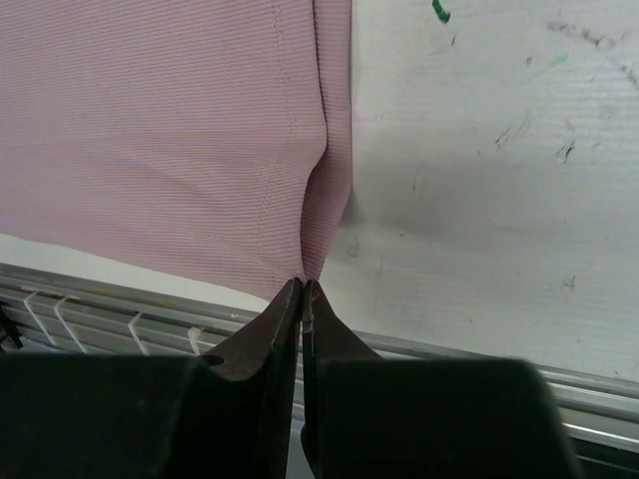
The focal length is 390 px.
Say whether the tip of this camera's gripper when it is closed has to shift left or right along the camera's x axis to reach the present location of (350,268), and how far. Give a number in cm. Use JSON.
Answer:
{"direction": "right", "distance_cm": 2.2}

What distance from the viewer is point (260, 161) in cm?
18.7

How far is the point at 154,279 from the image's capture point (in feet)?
0.902

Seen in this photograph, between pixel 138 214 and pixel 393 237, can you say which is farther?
pixel 138 214

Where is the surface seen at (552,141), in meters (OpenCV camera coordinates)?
(0.080, -0.036, 0.133)

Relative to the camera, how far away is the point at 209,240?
21.7cm

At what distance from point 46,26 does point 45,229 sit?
152 millimetres

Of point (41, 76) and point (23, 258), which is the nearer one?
point (41, 76)

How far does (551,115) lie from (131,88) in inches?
7.34

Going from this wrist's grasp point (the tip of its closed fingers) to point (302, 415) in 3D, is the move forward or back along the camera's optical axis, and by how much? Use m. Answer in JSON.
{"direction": "back", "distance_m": 0.099}

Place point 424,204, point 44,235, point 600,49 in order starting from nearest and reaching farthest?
point 600,49, point 424,204, point 44,235

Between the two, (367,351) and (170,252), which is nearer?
(367,351)

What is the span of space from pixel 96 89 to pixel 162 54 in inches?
2.19

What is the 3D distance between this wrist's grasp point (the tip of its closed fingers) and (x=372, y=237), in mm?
51

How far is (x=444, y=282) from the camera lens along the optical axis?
0.182 m

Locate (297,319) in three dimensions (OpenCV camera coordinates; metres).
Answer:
(-0.006, 0.021, 0.111)

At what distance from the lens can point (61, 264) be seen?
31.7cm

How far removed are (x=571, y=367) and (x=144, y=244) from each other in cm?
24.4

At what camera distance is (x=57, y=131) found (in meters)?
0.236

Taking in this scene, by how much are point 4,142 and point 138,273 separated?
12.4 centimetres

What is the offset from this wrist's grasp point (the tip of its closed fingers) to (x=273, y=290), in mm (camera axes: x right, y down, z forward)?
(-18, 7, 53)

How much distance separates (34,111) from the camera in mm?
234

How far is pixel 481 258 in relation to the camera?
168mm

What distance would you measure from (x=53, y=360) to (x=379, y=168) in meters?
0.145

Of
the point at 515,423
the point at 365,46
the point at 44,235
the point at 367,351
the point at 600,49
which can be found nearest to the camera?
the point at 515,423

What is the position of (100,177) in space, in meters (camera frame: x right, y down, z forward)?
(-0.135, -0.042, 0.238)

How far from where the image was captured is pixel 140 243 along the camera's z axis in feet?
0.810
